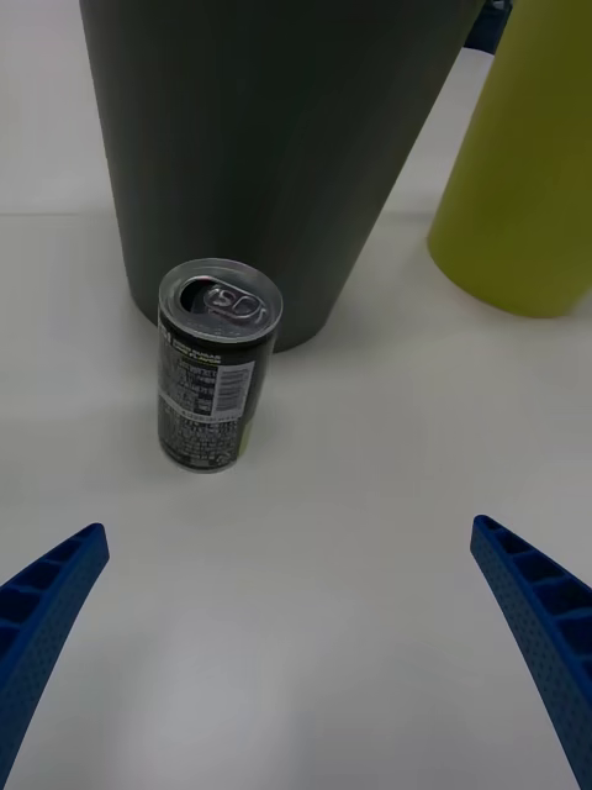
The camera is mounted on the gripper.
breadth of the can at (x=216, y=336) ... 5cm
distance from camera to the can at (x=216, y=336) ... 19cm
